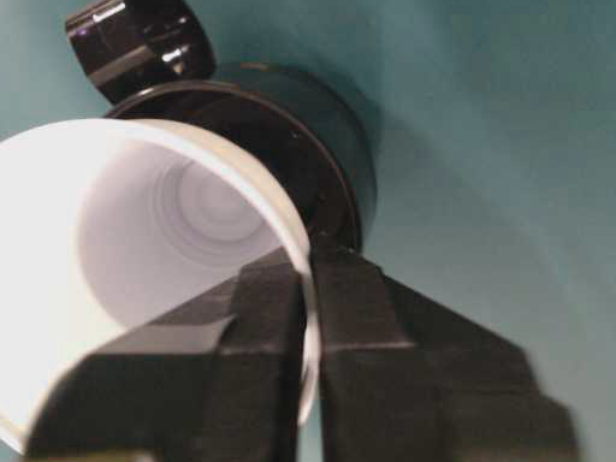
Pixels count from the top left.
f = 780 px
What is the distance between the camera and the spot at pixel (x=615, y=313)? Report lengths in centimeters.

24.8 centimeters

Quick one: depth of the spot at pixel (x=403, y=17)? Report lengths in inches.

9.2 inches

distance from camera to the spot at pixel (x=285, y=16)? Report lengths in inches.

9.4 inches

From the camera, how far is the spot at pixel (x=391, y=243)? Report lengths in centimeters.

25.5 centimeters

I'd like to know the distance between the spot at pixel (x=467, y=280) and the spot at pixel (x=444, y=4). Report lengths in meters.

0.087 meters

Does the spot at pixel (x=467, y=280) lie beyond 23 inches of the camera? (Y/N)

N

